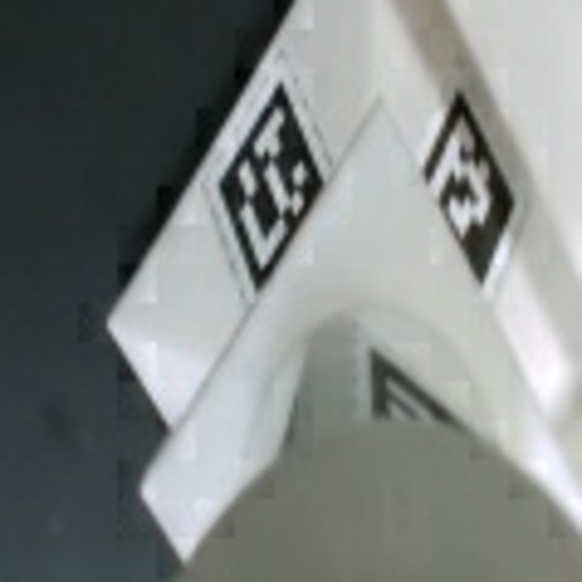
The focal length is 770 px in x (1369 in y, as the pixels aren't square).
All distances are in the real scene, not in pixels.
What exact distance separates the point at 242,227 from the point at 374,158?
0.188 feet

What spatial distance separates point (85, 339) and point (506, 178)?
106 millimetres

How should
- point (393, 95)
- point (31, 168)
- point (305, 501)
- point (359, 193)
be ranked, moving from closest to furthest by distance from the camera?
point (305, 501), point (359, 193), point (393, 95), point (31, 168)

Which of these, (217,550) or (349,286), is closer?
(217,550)

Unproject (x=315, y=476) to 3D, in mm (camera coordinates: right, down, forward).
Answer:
(2, 10, 76)

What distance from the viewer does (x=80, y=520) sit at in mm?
207

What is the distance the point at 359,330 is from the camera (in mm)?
119

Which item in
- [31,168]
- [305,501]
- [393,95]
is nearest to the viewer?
[305,501]

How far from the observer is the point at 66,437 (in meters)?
0.204

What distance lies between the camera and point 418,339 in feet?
0.398

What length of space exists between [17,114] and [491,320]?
122 millimetres

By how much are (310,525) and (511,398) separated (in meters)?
0.066

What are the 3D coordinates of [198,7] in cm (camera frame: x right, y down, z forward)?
(-2.2, -3.8, 18.7)

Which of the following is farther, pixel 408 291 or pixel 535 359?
pixel 535 359

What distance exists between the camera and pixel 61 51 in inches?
7.48

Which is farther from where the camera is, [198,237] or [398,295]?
[198,237]

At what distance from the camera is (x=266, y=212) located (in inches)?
6.81

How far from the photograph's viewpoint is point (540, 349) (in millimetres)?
179

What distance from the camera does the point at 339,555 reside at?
71 mm

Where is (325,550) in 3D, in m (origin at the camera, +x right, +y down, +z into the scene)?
(0.003, 0.014, 0.071)

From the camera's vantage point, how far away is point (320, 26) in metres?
0.172

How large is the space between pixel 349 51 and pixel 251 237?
32 mm

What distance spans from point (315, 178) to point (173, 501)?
2.10 inches
